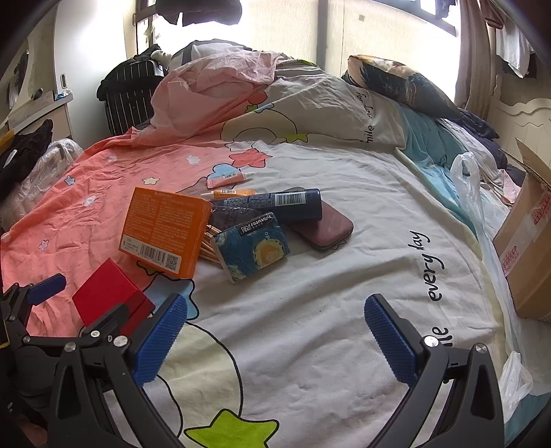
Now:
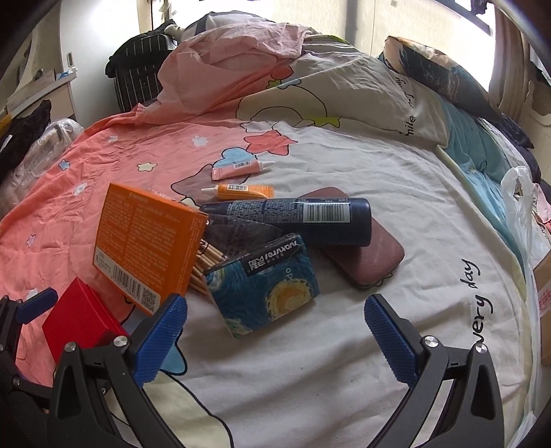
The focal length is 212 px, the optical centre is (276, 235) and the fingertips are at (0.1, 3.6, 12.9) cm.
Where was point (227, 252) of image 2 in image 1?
[225, 227]
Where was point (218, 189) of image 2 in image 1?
[214, 193]
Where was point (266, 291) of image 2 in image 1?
[253, 246]
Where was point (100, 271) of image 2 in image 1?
[127, 252]
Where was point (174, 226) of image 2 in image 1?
[192, 209]
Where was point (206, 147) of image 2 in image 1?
[199, 164]
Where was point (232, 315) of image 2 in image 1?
[232, 262]
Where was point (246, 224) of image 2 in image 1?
[237, 210]
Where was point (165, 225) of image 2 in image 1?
[185, 209]
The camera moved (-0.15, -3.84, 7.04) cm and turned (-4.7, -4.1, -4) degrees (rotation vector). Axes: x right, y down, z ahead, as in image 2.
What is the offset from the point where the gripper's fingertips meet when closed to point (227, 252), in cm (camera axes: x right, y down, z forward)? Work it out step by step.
Match in image 1: (225, 227)
Lens distortion: small
Corrected for the turn = (225, 227) rotated by (4.7, 4.1, 4) degrees = (242, 207)
Parallax in y = 207 − 252 = -45 px
Pixels from centre = 207 − 235 = -28 px
Depth = (focal length × move down − pixels from centre × move ahead) ÷ parallax = (212 × (-3.84) − (-28) × 7.04) ÷ (-45) = (-814.08 − (-197.12)) ÷ (-45) = -616.96 ÷ (-45) = 13.7 cm
Right of the camera = (x − centre x) × depth ÷ focal length = (227 − 276) × 13.7 ÷ 212 = -3.2 cm
Down from the camera = (y − centre y) × depth ÷ focal length = (252 − 235) × 13.7 ÷ 212 = 1.1 cm
From the fingertips = (right, down, depth) − fingertips = (-3.2, 1.1, 13.7) − (0.1, 3.6, 12.9) = (-3.3, -2.5, 0.8) cm
Between the fingers? no
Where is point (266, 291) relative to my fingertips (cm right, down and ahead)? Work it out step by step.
Match in image 1: (253, 246)
Lens distortion: small
Corrected for the turn = (253, 246) rotated by (4.7, 4.1, 4) degrees = (268, 227)
Parallax in y = 227 − 291 = -64 px
Pixels from centre = 227 − 235 = -8 px
Depth = (focal length × move down − pixels from centre × move ahead) ÷ parallax = (212 × (-3.84) − (-8) × 7.04) ÷ (-64) = (-814.08 − (-56.32)) ÷ (-64) = -757.76 ÷ (-64) = 11.8 cm
Right of the camera = (x − centre x) × depth ÷ focal length = (266 − 276) × 11.8 ÷ 212 = -0.6 cm
Down from the camera = (y − centre y) × depth ÷ focal length = (291 − 235) × 11.8 ÷ 212 = 3.1 cm
From the fingertips = (right, down, depth) − fingertips = (-0.6, 3.1, 11.8) − (0.1, 3.6, 12.9) = (-0.7, -0.5, -1.1) cm
Between the fingers? yes
